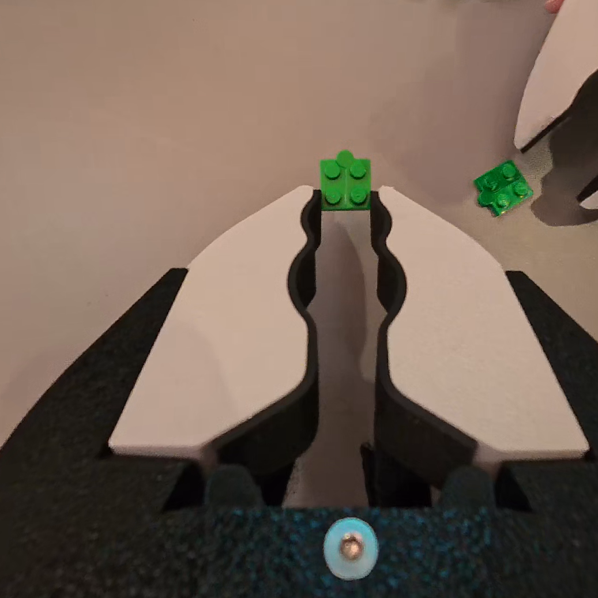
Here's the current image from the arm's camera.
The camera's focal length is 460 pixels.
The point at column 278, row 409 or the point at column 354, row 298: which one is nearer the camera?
The point at column 278, row 409
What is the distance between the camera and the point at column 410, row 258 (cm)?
9.6 cm
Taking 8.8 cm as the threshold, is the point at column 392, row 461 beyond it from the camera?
Yes
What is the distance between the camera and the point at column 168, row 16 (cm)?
17.7 cm
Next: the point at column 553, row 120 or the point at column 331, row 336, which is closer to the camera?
The point at column 553, row 120
